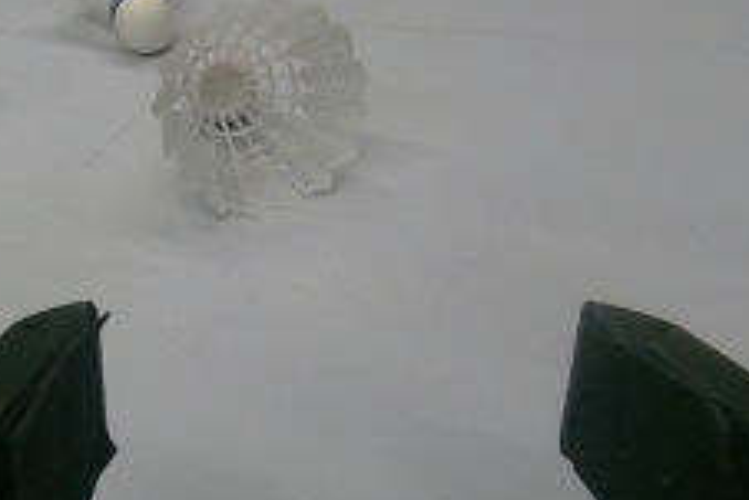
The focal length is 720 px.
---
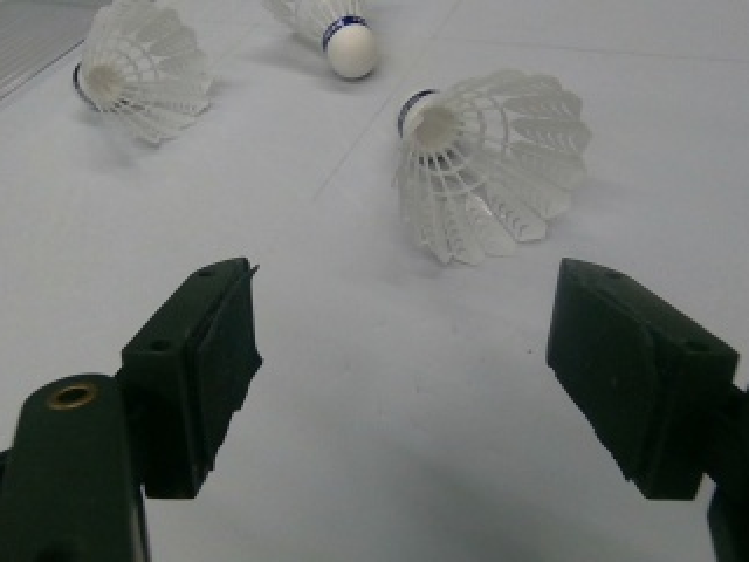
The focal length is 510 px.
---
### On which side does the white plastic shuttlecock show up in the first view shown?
left

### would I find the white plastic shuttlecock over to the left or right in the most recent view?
right

